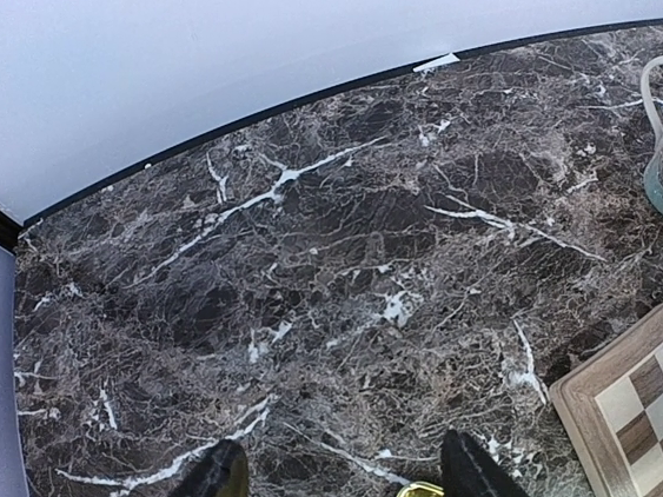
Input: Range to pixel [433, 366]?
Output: 287 mm.
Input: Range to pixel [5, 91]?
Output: 292 mm.
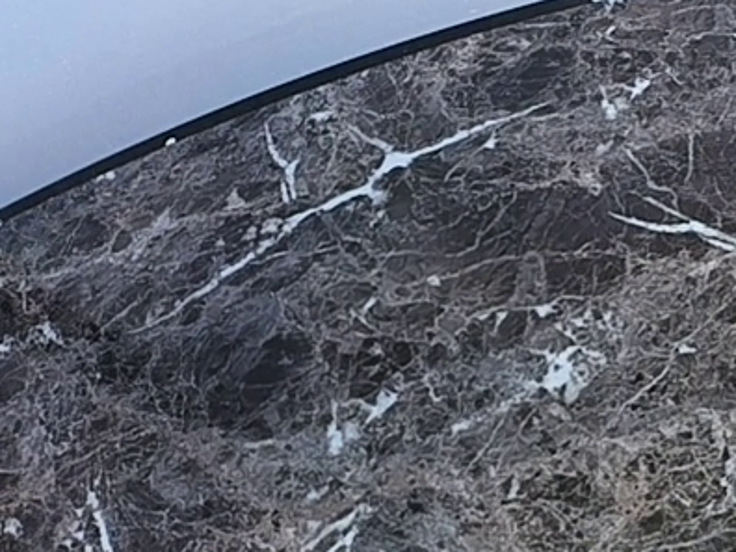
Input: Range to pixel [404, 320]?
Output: 335 mm.
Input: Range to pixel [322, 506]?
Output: 301 mm.
